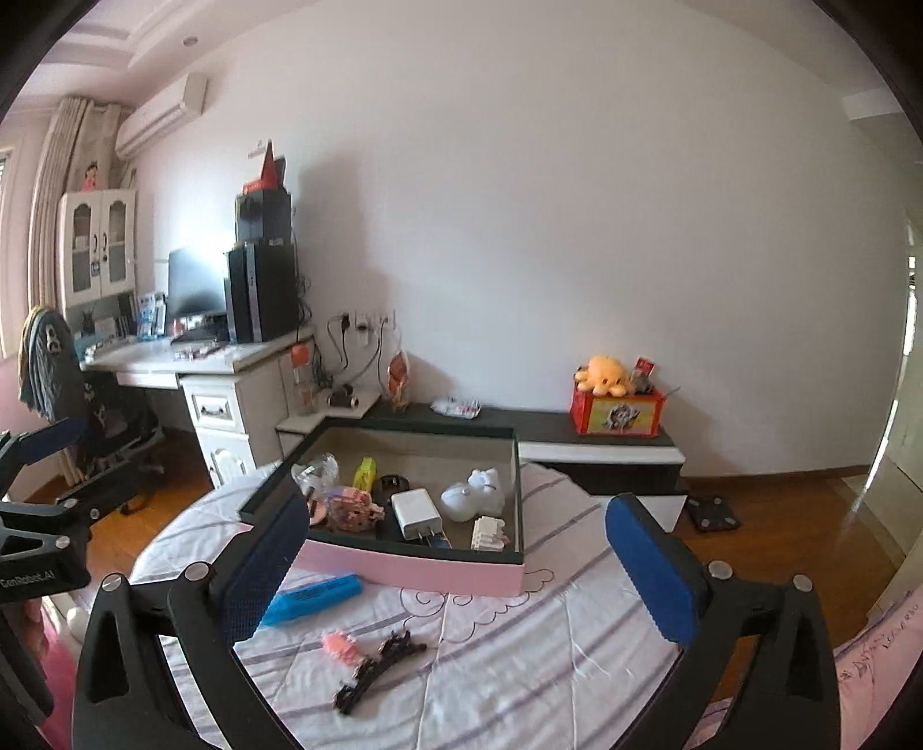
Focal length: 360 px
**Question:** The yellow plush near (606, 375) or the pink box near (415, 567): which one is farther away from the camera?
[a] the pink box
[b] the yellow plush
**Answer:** b

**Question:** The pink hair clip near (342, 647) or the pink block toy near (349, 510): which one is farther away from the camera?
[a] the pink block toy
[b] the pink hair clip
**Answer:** a

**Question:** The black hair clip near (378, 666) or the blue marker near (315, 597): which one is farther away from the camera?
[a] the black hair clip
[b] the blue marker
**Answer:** b

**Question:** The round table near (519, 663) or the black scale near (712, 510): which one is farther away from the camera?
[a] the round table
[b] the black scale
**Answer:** b

